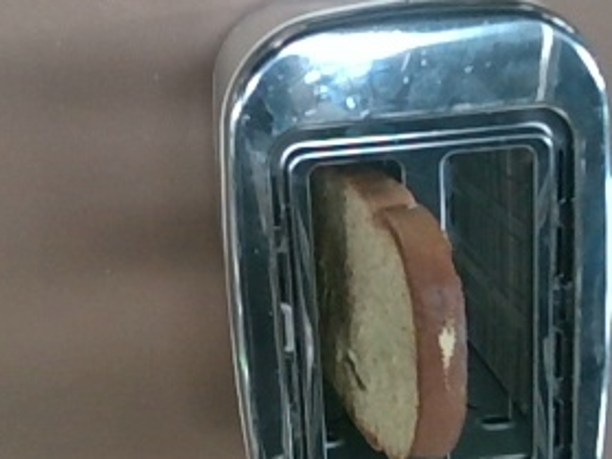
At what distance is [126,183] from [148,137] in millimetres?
31

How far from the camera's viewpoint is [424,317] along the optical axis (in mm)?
295

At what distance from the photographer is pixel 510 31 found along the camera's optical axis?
1.058 feet

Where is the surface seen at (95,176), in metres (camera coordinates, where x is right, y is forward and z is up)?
(-0.127, 0.499, 0.032)

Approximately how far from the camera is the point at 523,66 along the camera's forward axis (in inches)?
12.82

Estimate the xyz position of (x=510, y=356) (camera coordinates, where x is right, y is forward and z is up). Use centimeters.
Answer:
(9.0, 39.8, -5.6)

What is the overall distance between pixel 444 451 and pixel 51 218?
287 millimetres

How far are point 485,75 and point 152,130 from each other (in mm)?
234

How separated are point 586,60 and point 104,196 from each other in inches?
11.42

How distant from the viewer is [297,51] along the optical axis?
1.040ft

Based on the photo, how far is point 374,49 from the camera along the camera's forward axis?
318 mm

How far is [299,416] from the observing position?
0.363 m

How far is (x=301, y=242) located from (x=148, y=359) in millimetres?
234

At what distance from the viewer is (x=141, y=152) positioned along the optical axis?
19.63 inches

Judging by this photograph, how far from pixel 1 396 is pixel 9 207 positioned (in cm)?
12.5

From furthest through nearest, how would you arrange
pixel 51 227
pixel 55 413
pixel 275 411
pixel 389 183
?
1. pixel 55 413
2. pixel 51 227
3. pixel 275 411
4. pixel 389 183

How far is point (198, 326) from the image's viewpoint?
535mm

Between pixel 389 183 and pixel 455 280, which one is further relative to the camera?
pixel 389 183

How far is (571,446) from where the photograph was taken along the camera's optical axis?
15.05 inches

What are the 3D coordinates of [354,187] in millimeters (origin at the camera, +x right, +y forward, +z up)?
(18, 332, 17)

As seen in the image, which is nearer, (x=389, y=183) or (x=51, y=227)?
(x=389, y=183)

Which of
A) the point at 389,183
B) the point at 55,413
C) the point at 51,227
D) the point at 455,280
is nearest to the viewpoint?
the point at 455,280
